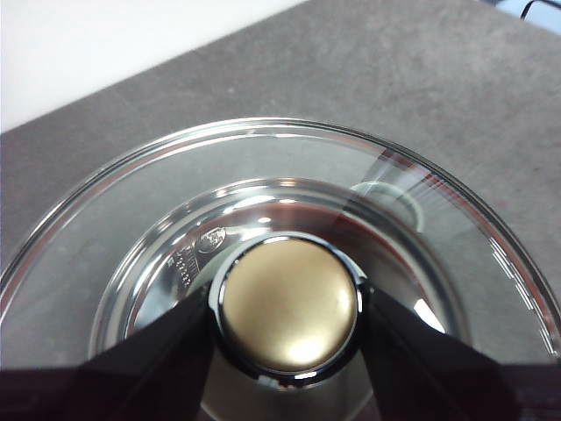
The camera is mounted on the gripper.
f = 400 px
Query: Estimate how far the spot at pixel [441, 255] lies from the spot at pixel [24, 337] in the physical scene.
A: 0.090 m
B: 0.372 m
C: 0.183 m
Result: C: 0.183 m
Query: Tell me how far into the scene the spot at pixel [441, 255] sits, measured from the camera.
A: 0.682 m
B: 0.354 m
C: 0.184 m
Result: C: 0.184 m
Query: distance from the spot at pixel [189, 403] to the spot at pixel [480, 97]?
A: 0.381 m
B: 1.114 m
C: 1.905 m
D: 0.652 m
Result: D: 0.652 m
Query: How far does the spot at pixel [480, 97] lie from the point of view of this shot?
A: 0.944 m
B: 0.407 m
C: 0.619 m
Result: C: 0.619 m
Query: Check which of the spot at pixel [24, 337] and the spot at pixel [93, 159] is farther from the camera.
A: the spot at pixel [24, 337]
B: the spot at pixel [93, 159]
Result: B: the spot at pixel [93, 159]
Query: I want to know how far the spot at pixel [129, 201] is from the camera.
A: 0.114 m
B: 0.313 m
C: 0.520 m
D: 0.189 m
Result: D: 0.189 m
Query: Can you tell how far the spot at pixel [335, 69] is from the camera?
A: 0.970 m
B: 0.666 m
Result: B: 0.666 m
